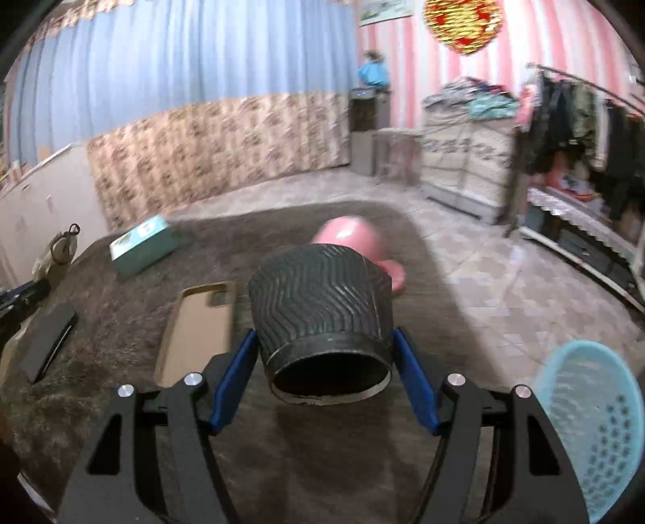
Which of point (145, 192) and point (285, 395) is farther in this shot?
point (145, 192)

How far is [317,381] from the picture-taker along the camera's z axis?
0.109 metres

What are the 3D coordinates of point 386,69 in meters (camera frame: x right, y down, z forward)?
(0.712, -2.192, 2.096)

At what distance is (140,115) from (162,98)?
24.7 cm

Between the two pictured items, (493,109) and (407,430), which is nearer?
(407,430)

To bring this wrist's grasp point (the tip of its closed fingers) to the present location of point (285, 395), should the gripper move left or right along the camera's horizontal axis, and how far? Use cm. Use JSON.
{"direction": "left", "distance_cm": 2.0}

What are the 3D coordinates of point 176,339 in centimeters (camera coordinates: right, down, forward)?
(-16.2, 8.3, 23.1)

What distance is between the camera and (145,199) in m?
1.838

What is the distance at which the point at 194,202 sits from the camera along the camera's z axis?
7.110 feet

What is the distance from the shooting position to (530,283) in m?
1.019

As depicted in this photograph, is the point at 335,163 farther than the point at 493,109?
Yes

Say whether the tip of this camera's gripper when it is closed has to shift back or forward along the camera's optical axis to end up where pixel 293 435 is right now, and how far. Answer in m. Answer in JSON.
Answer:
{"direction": "forward", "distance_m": 0.024}

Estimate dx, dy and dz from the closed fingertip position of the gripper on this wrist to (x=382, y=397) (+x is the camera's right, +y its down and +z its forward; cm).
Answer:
(4.6, 7.1, 4.8)

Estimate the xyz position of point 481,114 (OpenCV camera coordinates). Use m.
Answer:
(1.116, -1.058, 1.244)

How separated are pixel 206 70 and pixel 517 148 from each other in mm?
2690

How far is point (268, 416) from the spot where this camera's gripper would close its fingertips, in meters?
0.103

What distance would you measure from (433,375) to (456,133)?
6.628ft

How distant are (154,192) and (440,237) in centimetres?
242.4

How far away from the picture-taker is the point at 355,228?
26.1 centimetres

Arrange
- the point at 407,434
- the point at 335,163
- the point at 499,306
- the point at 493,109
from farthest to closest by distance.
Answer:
the point at 335,163, the point at 493,109, the point at 499,306, the point at 407,434

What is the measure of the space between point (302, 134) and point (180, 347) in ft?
8.977

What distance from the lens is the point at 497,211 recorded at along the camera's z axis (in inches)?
61.09

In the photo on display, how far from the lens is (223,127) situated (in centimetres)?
199.5

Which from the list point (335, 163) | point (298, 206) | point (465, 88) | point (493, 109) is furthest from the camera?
point (335, 163)

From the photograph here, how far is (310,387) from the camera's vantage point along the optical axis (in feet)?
0.359

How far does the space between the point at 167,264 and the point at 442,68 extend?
8.890ft

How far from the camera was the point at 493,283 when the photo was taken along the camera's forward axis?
41.51 inches
